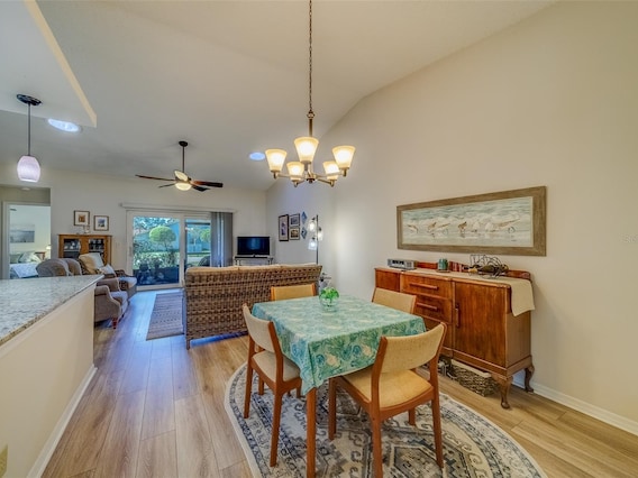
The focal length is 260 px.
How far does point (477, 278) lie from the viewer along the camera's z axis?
233cm

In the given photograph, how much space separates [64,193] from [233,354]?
5.26 meters

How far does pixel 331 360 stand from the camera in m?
1.41

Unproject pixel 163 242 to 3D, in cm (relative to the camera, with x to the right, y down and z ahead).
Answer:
(-389, 10, 624)

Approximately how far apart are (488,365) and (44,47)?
3.64 meters

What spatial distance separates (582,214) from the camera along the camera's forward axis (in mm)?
2075

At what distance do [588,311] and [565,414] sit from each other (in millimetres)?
787

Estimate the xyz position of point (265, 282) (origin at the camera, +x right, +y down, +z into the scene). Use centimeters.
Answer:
(-73, 58, 346)

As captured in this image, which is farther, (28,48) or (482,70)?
(482,70)

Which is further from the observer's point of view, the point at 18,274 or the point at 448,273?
the point at 18,274

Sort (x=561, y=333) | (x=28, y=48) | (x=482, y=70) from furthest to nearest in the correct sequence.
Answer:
(x=482, y=70) → (x=561, y=333) → (x=28, y=48)

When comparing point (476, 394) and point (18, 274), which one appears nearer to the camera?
point (476, 394)

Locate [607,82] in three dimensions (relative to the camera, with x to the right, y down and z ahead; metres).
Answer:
(2.02, -1.10, 1.96)

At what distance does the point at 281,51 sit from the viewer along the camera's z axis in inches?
110

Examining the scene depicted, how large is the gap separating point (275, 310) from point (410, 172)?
96.3 inches

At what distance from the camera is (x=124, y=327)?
3.66 meters

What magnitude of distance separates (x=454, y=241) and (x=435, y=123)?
1.35m

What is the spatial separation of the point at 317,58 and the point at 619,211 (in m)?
2.96

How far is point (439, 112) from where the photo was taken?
2984 mm

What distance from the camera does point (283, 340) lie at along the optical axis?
5.31 feet

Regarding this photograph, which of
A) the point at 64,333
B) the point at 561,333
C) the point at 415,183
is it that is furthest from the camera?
the point at 415,183

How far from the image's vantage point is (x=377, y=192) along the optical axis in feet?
12.4

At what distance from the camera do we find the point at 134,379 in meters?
2.30
